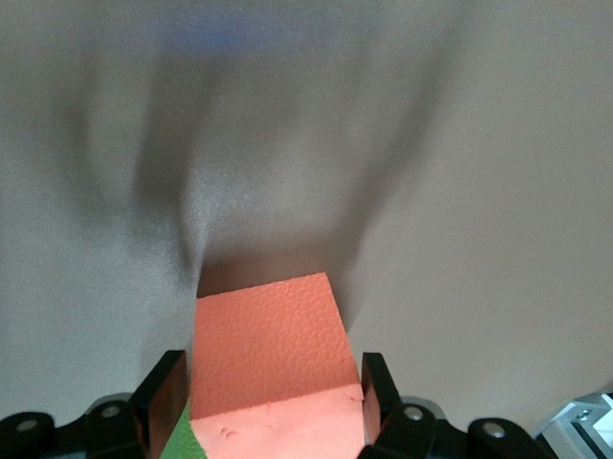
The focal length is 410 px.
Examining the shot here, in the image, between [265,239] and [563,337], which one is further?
[563,337]

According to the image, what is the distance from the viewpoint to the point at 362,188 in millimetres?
165

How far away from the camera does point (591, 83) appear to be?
15.8 cm

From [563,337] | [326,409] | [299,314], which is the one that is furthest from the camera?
[563,337]

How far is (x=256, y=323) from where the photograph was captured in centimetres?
15.7

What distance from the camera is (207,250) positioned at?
0.168 metres

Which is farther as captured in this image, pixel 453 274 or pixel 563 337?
pixel 563 337

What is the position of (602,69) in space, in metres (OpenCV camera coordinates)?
(0.112, -0.061, 0.155)

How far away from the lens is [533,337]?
0.785 feet

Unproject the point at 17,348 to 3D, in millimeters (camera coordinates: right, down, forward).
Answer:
(-127, 52, 177)

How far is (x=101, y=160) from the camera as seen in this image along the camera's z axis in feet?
0.458

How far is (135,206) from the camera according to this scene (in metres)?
0.151

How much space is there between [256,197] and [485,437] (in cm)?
10.6

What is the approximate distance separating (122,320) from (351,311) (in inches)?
4.14

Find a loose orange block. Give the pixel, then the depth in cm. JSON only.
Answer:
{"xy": [265, 338], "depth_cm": 15.1}

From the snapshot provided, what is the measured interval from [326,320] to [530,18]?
129 mm

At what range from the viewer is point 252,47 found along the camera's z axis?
12.9 cm

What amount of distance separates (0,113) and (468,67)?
156 millimetres
